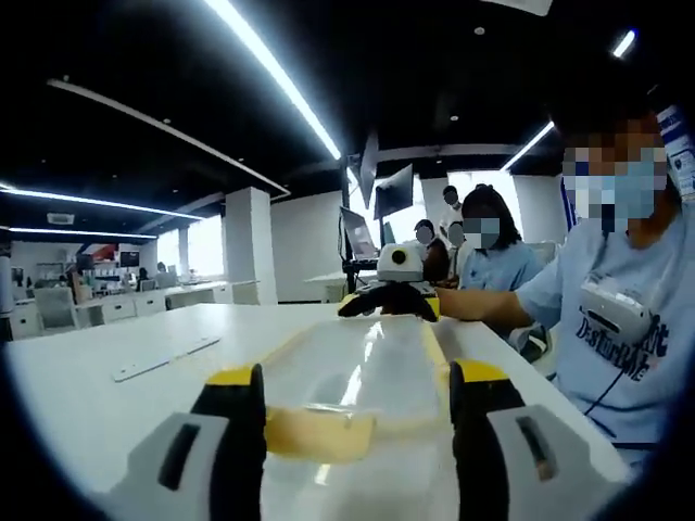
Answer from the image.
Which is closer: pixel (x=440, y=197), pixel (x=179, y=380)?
pixel (x=179, y=380)
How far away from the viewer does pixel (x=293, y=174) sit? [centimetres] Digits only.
429
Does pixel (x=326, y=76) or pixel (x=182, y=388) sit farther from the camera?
pixel (x=326, y=76)
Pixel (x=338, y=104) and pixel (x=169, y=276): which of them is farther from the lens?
pixel (x=169, y=276)
